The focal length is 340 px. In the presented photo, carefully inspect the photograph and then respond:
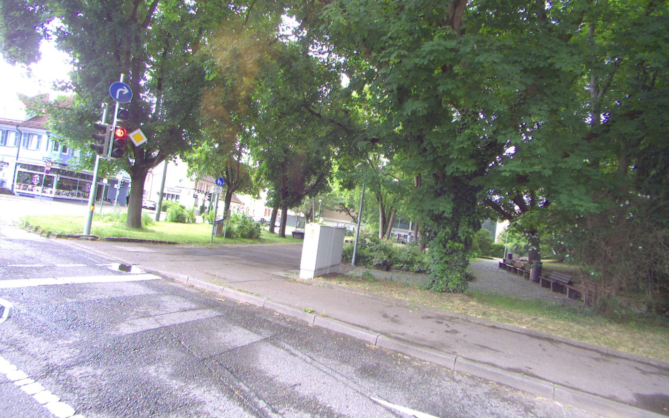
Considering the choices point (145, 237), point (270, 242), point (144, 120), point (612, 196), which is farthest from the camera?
point (270, 242)

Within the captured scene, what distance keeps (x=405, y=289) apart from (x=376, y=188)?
2.61 meters

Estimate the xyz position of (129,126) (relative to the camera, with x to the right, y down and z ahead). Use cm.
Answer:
(-908, -389, 1515)

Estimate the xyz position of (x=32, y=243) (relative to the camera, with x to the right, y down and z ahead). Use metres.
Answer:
(-7.68, 0.62, 8.72)

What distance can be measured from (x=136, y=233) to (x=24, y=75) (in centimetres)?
726

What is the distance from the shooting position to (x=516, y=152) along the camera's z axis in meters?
6.31

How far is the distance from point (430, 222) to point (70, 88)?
1580cm

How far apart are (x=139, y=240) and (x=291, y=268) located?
5.50 metres

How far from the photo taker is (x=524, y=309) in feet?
27.1

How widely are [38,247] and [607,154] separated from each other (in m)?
12.7

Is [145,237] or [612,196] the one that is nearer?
[612,196]

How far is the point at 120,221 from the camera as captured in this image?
1919cm

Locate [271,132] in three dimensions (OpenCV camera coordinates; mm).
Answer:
(-2530, -3251, 13514)

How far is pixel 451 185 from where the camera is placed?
7.90 m

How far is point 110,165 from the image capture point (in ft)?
50.2

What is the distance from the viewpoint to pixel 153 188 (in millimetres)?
58816

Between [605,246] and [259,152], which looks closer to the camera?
[605,246]

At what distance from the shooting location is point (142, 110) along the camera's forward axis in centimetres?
1454

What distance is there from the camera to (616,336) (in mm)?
6300

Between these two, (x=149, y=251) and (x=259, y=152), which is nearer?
(x=149, y=251)

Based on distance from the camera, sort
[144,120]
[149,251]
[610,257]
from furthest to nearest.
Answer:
[144,120] > [149,251] > [610,257]

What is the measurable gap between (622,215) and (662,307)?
3685 mm

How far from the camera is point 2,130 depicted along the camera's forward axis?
3706 cm
